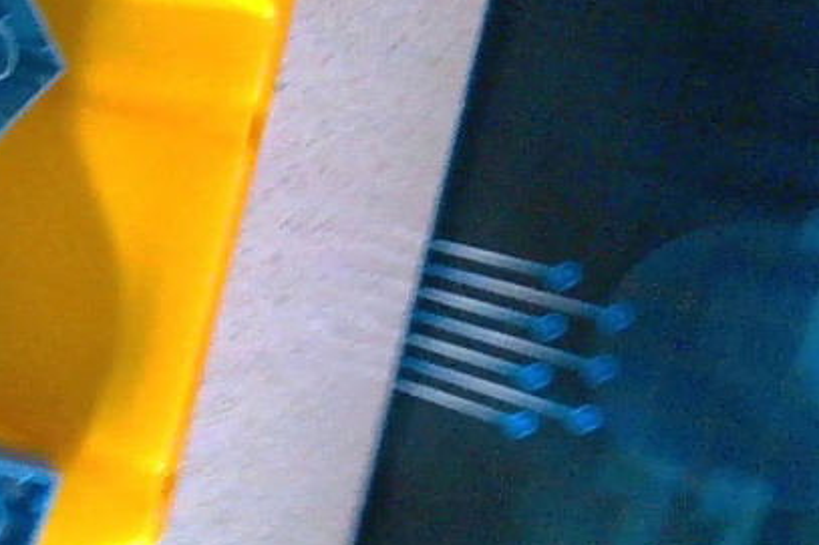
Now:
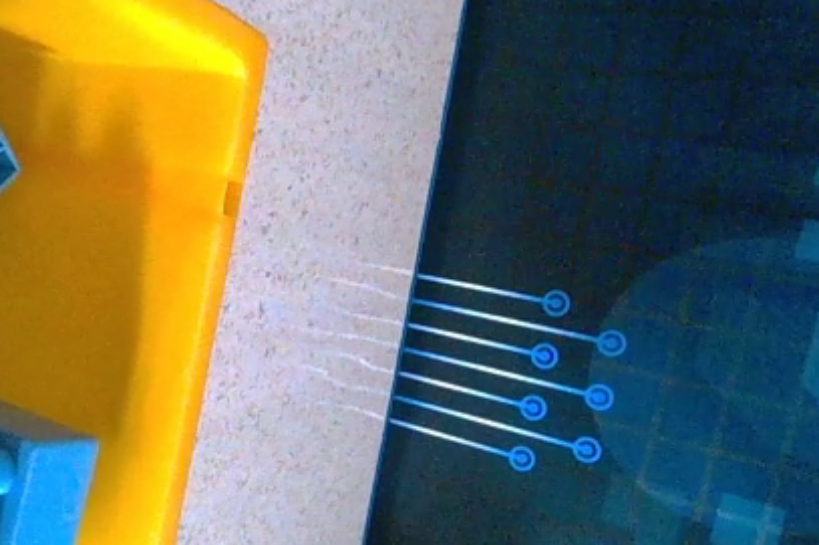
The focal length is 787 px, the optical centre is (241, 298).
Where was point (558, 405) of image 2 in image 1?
[563, 373]
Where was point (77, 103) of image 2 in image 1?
[119, 36]
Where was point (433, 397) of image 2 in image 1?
[440, 358]
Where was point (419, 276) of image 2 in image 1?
[434, 240]
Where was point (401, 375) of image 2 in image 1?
[409, 335]
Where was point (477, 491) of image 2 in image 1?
[477, 454]
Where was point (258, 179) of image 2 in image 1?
[281, 132]
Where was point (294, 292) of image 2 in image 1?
[310, 244]
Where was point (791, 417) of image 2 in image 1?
[786, 396]
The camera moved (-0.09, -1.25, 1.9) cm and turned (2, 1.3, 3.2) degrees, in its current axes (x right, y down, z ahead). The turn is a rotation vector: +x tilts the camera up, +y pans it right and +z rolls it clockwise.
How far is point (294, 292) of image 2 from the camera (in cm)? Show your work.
Match in image 1: (310, 244)
Lens distortion: small
Corrected for the turn = (310, 244) rotated by (-2, -1.3, -3.2) degrees = (290, 268)
Parallax in y = 268 - 292 = -24 px
Pixels from centre = 268 - 298 = -30 px
Depth = (focal length * move down - pixels from centre * move ahead) / parallax = (787 * (-1.25) - (-30) * 1.9) / (-24) = (-983.75 - (-57)) / (-24) = -926.75 / (-24) = 38.6 cm
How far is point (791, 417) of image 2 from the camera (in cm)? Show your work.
Match in image 1: (786, 396)
Lens distortion: too large to triangulate
Depth ~ 46.5 cm
